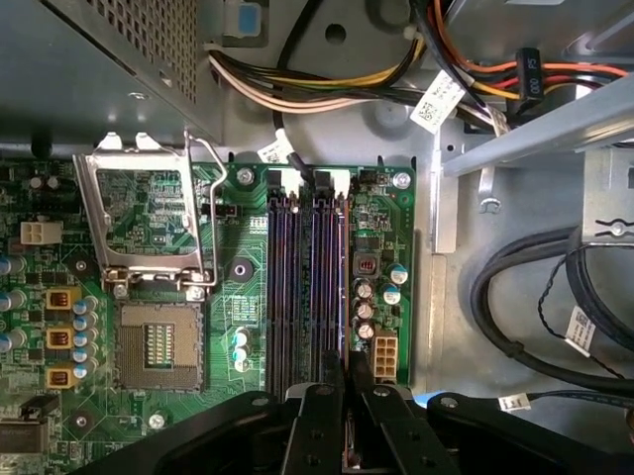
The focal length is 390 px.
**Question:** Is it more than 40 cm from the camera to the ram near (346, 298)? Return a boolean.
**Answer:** false

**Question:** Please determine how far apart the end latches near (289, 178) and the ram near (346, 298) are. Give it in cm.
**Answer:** 5.7 cm

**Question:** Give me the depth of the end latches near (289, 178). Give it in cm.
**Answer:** 16.6 cm

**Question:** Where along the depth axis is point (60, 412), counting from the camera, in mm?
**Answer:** 186 mm

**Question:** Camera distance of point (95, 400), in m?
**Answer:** 0.186 m

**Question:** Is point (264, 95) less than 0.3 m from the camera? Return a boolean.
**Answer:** true

